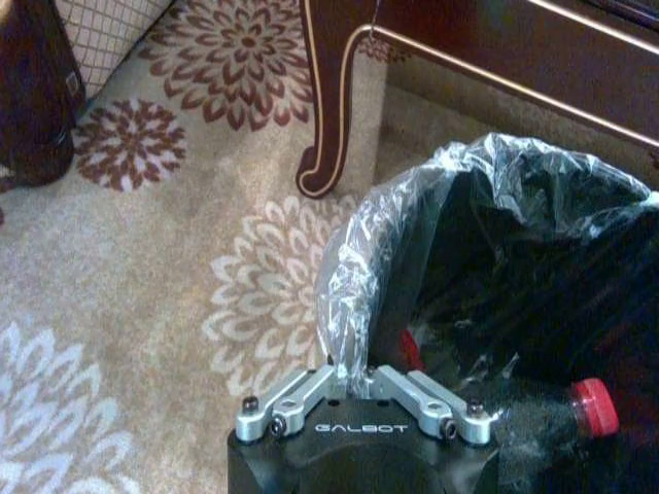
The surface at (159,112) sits 764 millimeters from the camera.
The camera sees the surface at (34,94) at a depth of 542 millimeters.
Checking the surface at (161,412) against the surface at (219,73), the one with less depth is the surface at (161,412).
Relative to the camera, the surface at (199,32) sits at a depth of 927 millimeters.
